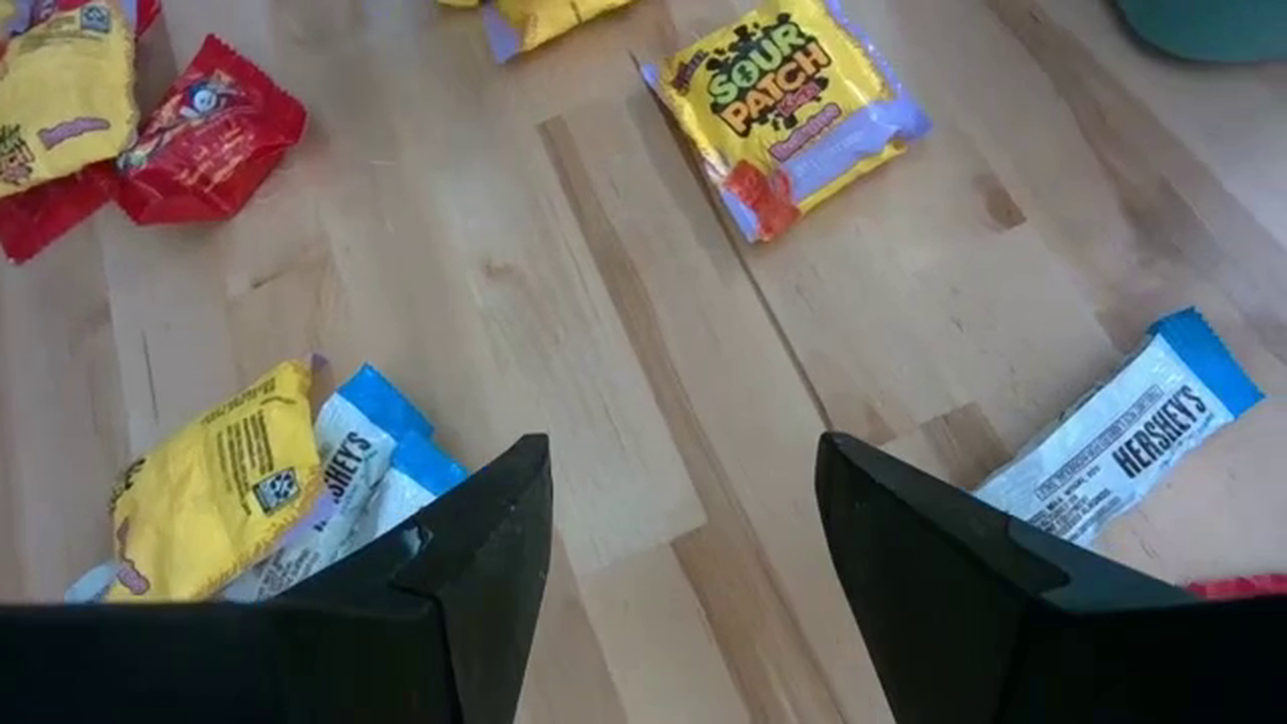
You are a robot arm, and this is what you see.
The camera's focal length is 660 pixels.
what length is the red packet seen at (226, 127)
7.1 centimetres
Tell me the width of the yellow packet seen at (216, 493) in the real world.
6.7 centimetres
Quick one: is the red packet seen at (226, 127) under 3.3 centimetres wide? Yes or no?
no
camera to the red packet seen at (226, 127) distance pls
24.6 centimetres
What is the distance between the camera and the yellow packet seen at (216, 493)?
18.6 centimetres
